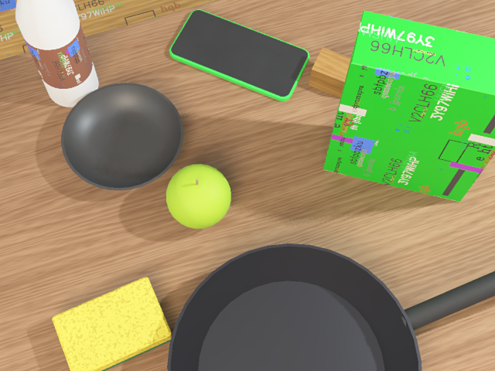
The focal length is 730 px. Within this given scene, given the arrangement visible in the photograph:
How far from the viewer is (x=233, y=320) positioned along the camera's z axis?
2.429 feet

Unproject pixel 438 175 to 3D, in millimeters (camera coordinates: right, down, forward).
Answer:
(201, -10, 761)

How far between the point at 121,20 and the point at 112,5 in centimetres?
5.0

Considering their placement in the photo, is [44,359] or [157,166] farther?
[157,166]

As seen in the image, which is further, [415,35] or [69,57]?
[69,57]

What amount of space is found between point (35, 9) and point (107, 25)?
1.097 metres

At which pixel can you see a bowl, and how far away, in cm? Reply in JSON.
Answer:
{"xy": [122, 136], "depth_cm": 82.5}

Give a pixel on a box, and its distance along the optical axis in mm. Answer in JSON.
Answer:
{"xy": [416, 107], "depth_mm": 658}

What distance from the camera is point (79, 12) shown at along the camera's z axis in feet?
5.831

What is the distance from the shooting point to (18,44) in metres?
1.736

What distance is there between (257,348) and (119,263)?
170 mm

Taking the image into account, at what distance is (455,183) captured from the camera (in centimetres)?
76.7

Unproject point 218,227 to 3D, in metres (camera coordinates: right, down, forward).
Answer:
(-0.031, 0.046, 0.786)

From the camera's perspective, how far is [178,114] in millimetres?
812

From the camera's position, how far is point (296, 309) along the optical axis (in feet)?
2.448

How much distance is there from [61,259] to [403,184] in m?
0.378

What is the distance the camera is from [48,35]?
28.27 inches

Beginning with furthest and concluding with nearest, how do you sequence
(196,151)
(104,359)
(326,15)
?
(326,15) → (196,151) → (104,359)

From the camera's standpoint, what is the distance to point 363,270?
0.722 metres
